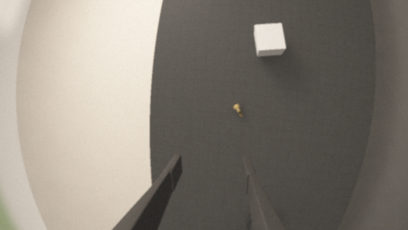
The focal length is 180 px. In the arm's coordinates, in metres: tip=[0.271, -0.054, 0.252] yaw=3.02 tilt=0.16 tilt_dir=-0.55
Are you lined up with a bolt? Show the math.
Bolt: pixel (238, 109)
Where the gripper would land: (234, 124)
Error right in the image ≈ 0.008 m
Error up in the image ≈ 0.034 m
Image right, in the arm's axes = (cos(yaw), sin(yaw)) = (cos(3.02), sin(3.02)) = (-0.993, 0.121)
Image up, in the arm's axes = (-sin(yaw), cos(yaw)) = (-0.121, -0.993)
Move = error right * image right + error up * image up = 0.008 * (-0.993, 0.121) + 0.034 * (-0.121, -0.993) = (-0.012, -0.033) m
New position = tip + move = (0.271, -0.054) + (-0.012, -0.033) = (0.259, -0.087) m
Distance to move = sqrt((-0.012)^2 + (-0.033)^2) = 0.035 m
Lined up (within 0.02 m)? 0.035 >= 0.02, so no
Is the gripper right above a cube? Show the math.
Cube: pixel (269, 39)
Where the gripper would land: (234, 124)
Error right in the image ≈ 0.069 m
Error up in the image ≈ 0.175 m
Image right, in the arm's axes = (cos(yaw), sin(yaw)) = (cos(3.02), sin(3.02)) = (-0.993, 0.121)
Image up, in the arm's axes = (-sin(yaw), cos(yaw)) = (-0.121, -0.993)
Move = error right * image right + error up * image up = 0.069 * (-0.993, 0.121) + 0.175 * (-0.121, -0.993) = (-0.090, -0.165) m
New position = tip + move = (0.271, -0.054) + (-0.090, -0.165) = (0.181, -0.219) m
Distance to move = sqrt((-0.090)^2 + (-0.165)^2) = 0.188 m
Lined up (within 0.02 m)? 0.188 >= 0.02, so no
